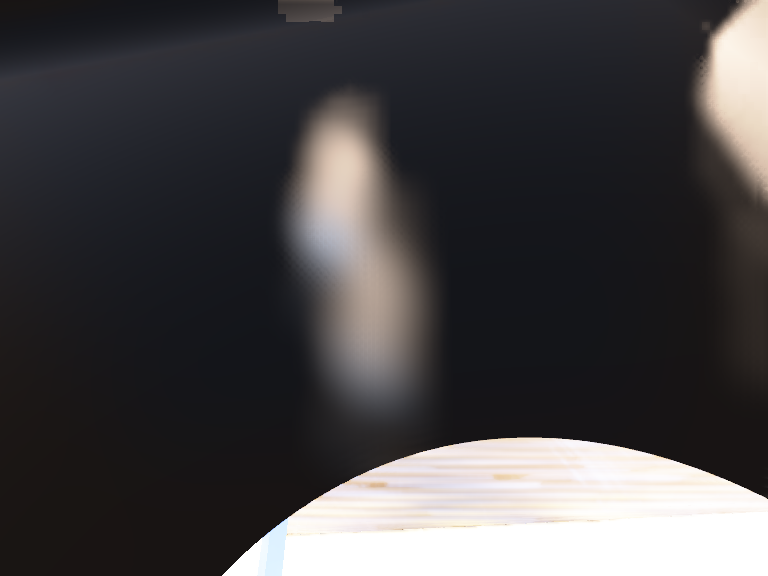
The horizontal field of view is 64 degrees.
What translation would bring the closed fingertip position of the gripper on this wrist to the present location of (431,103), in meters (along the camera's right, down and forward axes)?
(0.002, 0.018, -0.093)

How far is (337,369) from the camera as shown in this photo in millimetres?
22

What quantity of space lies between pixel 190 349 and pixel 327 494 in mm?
42

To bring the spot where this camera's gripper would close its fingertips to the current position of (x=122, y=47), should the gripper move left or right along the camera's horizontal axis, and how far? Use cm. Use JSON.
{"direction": "left", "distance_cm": 2.3}

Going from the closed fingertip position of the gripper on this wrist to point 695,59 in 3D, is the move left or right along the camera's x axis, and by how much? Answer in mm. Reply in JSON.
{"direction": "right", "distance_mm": 16}

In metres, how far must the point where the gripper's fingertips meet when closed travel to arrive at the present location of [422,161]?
0.099

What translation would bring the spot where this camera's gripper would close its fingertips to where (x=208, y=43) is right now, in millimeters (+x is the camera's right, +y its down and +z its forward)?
(-15, 9, -78)

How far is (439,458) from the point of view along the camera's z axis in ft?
0.203

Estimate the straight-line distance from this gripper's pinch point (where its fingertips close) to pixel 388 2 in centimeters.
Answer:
8.0

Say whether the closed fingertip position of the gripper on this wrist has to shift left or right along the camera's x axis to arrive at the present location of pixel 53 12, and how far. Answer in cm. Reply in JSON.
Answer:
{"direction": "left", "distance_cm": 3.0}

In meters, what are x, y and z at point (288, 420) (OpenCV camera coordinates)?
(-0.003, 0.005, 0.021)

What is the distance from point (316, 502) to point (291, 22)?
0.044m

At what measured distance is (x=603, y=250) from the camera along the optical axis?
0.024m

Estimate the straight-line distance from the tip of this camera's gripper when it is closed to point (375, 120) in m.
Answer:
0.095

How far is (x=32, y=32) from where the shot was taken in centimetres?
5.5

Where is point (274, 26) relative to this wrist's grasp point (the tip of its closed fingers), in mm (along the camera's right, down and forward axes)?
(-9, 8, -79)
